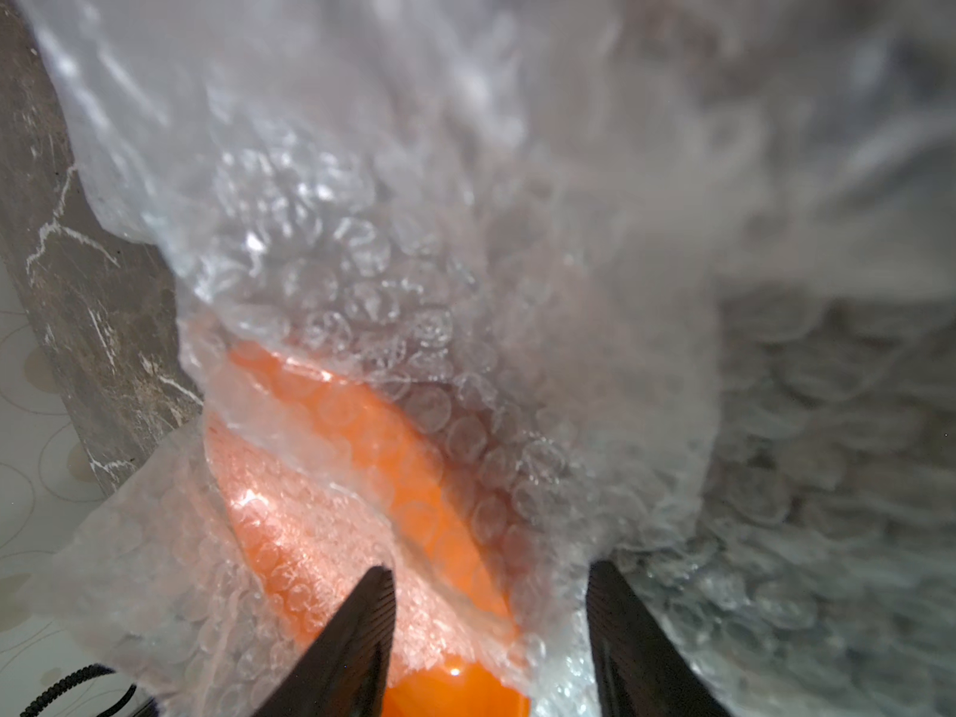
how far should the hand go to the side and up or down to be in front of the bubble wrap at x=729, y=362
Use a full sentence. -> To face the bubble wrap at x=729, y=362 head-on, the hand should translate 4.1 centimeters to the right and 5.5 centimeters up.
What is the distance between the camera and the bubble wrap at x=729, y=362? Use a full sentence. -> The bubble wrap at x=729, y=362 lies at roughly 7.0 centimeters from the camera.
